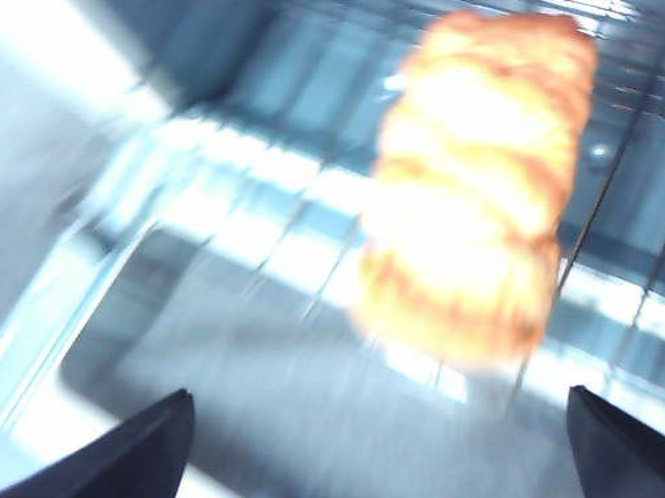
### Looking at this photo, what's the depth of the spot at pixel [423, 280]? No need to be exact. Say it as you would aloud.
twenty centimetres

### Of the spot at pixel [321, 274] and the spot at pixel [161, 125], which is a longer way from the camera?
the spot at pixel [161, 125]

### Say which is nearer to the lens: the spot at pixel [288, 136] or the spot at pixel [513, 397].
the spot at pixel [513, 397]

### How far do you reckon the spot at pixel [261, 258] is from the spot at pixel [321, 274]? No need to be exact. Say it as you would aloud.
three centimetres

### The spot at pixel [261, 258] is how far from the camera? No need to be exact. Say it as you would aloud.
twenty-nine centimetres

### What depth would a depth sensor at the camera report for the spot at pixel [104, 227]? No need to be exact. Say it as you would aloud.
thirty-two centimetres

